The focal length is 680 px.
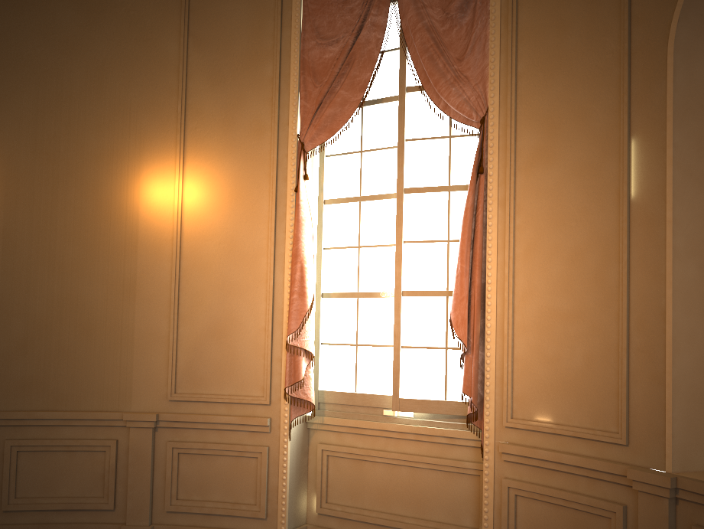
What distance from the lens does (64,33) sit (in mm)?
4698

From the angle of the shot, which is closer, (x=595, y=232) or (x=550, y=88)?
(x=595, y=232)

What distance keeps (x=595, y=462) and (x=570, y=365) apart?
46 centimetres

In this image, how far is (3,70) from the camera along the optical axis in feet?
15.1

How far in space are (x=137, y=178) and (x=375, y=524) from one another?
8.93ft

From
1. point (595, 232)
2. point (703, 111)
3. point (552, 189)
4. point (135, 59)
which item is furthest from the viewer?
point (135, 59)

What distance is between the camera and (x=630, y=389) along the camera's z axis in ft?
9.56

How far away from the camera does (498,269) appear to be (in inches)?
140

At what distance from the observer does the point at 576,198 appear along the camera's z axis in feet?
10.6

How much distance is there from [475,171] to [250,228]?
1.56 m

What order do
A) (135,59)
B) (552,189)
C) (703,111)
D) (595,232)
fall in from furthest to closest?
(135,59), (552,189), (595,232), (703,111)

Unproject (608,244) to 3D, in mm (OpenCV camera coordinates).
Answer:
(1184, -92, 3074)

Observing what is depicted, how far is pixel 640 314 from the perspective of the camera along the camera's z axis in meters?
2.90

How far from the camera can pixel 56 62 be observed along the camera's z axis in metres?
4.68

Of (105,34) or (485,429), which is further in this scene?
(105,34)

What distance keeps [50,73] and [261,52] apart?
1.41m

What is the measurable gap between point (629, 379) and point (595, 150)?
1081 mm

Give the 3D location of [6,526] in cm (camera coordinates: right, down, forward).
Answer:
(-218, 165, 433)

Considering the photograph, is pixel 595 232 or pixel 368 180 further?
pixel 368 180

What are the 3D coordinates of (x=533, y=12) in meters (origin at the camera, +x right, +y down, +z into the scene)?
(0.94, -1.31, 3.55)

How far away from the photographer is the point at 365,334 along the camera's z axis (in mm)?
4304

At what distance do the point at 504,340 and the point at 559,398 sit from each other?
1.38 feet

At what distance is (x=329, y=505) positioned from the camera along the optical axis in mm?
4305
